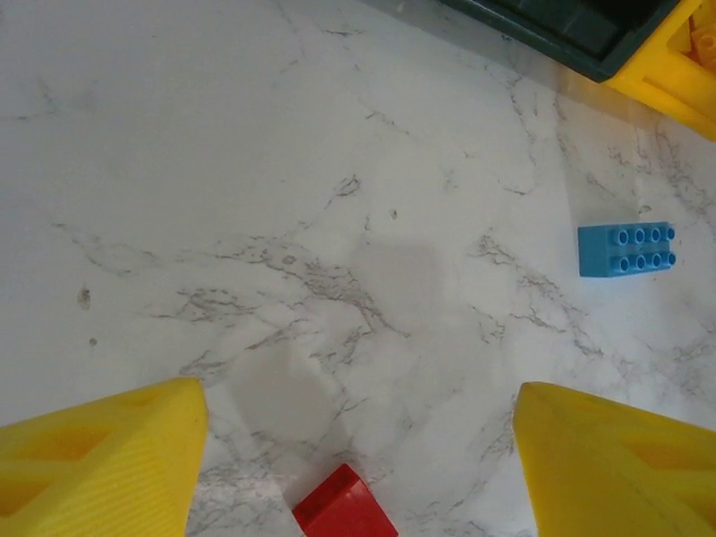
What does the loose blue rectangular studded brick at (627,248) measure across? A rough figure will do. roughly 31 mm
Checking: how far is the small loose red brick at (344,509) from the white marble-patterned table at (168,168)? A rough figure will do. roughly 158 mm
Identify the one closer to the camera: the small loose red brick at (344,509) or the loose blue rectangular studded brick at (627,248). the small loose red brick
